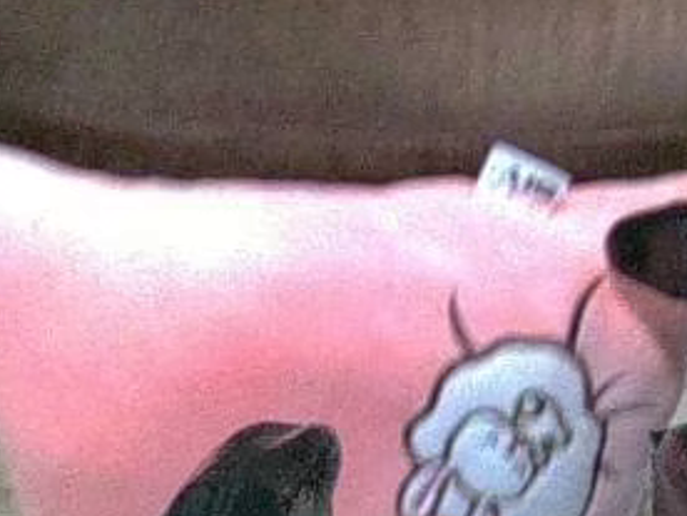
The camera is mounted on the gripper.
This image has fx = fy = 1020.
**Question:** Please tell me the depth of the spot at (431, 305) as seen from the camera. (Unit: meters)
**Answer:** 0.309 meters

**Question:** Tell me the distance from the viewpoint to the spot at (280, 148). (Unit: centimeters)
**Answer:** 35.3 centimeters

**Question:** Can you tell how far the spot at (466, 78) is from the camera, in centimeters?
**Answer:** 34.7 centimeters

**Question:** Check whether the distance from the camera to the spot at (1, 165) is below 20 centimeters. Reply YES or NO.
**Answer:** NO

